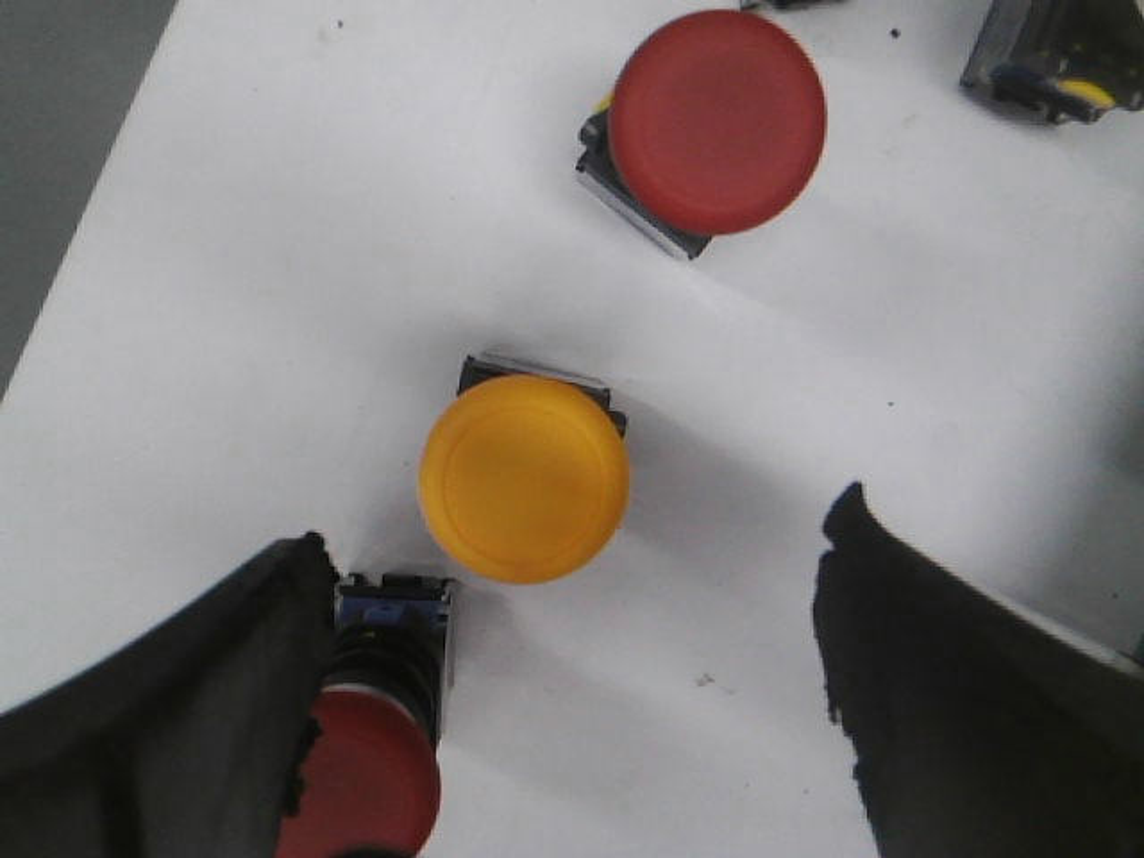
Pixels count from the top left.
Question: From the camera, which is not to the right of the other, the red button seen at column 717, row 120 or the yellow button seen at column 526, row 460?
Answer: The yellow button.

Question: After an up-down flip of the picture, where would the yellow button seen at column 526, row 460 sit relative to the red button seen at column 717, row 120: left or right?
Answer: Left.

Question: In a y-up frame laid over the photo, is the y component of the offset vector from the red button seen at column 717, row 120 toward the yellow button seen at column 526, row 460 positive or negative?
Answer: Negative.

